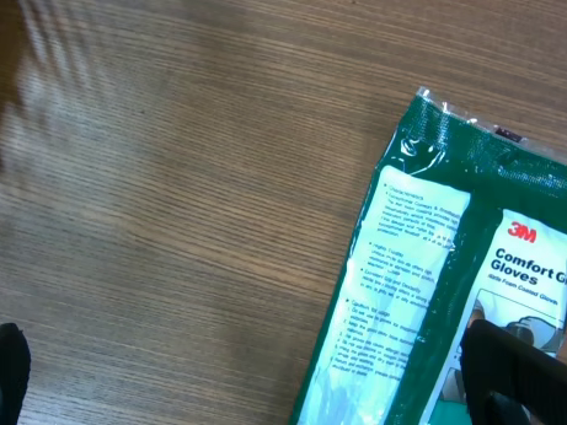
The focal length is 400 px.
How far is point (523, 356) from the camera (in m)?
0.07
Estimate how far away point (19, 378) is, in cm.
8.5
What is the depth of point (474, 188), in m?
0.22
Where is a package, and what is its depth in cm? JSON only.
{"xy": [476, 242], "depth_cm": 22.0}
